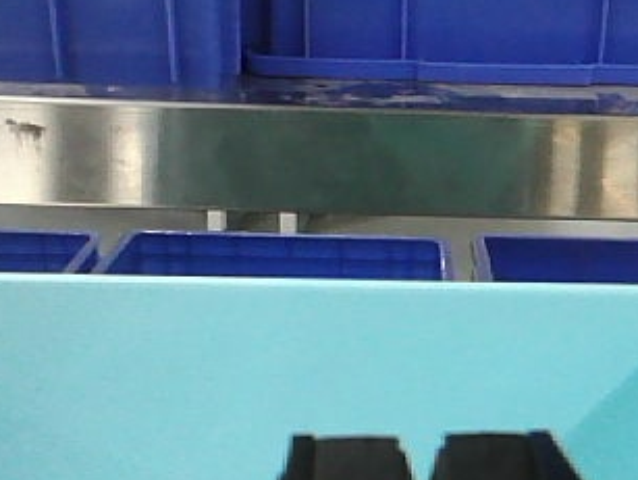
Give the depth of pixel [630, 119] relative to the camera. I need it in centimeters. 53.2 centimeters
Need to know if pixel [171, 375] is further from the camera than pixel [329, 158]. Write 1 for yes and 0 for no. 0
From this vantage point, how far off is pixel [395, 368] in centimeters? 32.8 centimeters
Find out if pixel [71, 468] is farther than 57 centimeters from the camera
Write 1 for yes and 0 for no. 0
Where along the depth axis is pixel [431, 439], counting from the camera in centimeters? 33.6 centimeters
